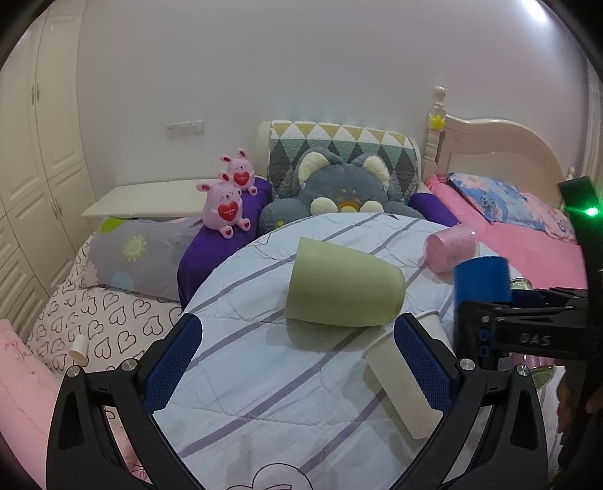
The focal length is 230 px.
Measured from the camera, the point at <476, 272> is 16.0 centimeters away.
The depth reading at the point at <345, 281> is 18.5 centimeters.
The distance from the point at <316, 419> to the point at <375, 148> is 98.0 centimeters.
